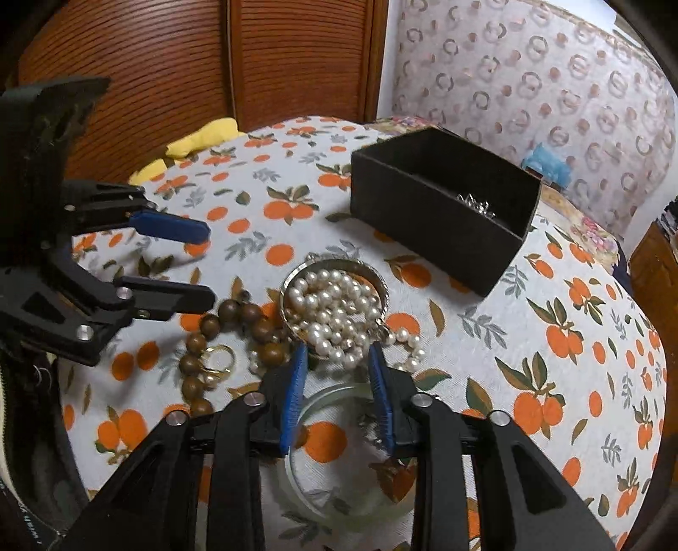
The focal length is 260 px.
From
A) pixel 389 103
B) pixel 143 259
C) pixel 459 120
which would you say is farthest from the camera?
pixel 389 103

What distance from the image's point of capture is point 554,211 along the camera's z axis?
821 mm

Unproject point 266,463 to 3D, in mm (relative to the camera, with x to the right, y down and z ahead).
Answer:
(-34, 85, 101)

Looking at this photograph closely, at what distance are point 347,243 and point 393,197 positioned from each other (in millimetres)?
48

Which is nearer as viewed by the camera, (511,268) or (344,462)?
(344,462)

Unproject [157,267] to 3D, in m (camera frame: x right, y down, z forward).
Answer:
(-0.145, -0.015, 0.174)

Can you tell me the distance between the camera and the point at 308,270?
15.2 cm

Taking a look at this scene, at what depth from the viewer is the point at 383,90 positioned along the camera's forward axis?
5.785ft

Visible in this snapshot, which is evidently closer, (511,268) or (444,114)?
(511,268)

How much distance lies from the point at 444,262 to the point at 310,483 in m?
0.156

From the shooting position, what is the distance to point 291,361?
105 millimetres

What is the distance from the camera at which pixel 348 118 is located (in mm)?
1124

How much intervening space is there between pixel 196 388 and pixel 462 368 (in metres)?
0.145

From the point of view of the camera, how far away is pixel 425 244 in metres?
0.172

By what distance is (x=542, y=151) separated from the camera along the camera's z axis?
1.239 m

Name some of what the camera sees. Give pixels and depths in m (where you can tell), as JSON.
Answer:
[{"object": "wooden slatted door", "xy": [212, 64]}, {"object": "gold ring", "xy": [218, 360]}, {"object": "pale jade bangle", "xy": [331, 500]}, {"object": "black open box", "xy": [441, 208], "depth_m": 0.144}, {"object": "brown wooden bead bracelet", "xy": [237, 326]}, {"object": "metal bangle", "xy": [379, 282]}]

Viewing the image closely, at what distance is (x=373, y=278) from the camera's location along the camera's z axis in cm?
14.7

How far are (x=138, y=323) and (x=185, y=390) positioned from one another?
74 mm
